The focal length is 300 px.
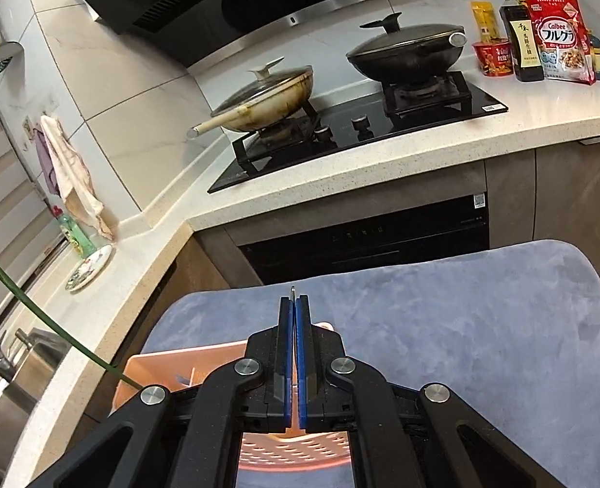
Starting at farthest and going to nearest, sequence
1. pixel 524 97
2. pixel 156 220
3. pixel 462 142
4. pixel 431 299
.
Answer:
pixel 156 220
pixel 524 97
pixel 462 142
pixel 431 299

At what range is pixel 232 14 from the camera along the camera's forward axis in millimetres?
740

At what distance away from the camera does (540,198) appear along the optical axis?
479mm

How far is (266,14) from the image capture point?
75.3cm

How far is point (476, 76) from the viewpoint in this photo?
0.715 m

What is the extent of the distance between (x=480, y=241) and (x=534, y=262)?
1.047 ft

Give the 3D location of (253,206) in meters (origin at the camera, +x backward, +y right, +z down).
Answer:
(-0.633, -0.098, -0.080)

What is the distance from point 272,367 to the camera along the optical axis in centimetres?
8.4

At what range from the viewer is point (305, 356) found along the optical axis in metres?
0.087

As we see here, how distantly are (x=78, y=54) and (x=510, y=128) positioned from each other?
1.049m

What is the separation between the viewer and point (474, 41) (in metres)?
0.723

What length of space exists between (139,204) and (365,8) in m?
0.936

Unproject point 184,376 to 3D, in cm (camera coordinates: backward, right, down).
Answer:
(-22.9, -9.9, 11.6)

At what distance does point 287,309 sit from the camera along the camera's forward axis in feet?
0.376

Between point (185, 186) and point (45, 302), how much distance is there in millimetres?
653

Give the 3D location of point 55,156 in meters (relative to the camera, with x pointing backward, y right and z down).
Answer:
(-0.617, -0.698, -0.243)

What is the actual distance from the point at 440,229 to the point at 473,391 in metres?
0.428

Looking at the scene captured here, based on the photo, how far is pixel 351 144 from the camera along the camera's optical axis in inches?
24.21

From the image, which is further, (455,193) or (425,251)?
(425,251)

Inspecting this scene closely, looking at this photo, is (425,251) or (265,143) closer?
(425,251)

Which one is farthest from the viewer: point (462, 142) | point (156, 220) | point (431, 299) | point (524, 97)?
point (156, 220)

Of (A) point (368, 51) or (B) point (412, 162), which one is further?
(A) point (368, 51)

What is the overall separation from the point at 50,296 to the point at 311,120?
106.0 centimetres
